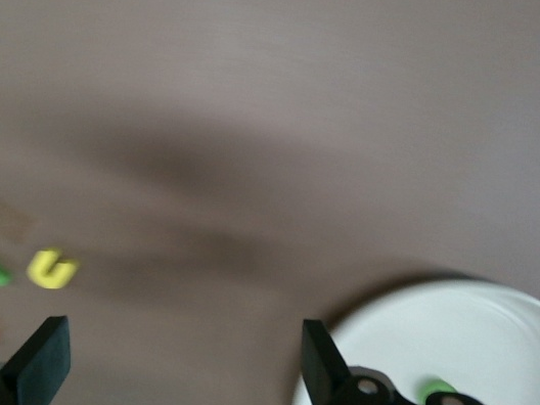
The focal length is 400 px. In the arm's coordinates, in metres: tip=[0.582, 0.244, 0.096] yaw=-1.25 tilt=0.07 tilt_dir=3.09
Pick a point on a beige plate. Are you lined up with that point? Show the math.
Beige plate: pixel (457, 335)
Spot straight below the gripper: (201, 244)
Error right in the image ~ 0.175 m
Error up in the image ~ -0.066 m
Image right, in the arm's axes = (cos(yaw), sin(yaw)) = (cos(-1.25), sin(-1.25)) = (0.315, -0.949)
Image up, in the arm's axes = (-sin(yaw), cos(yaw)) = (0.949, 0.315)
Move = error right * image right + error up * image up = 0.175 * (0.315, -0.949) + (-0.066) * (0.949, 0.315) = (-0.008, -0.187) m
Goal = tip + move = (0.582, 0.244) + (-0.008, -0.187) = (0.574, 0.057) m
Length of the move = sqrt((-0.008)**2 + (-0.187)**2) = 0.187 m
Lined up (within 0.02 m)? 0.187 >= 0.02, so no
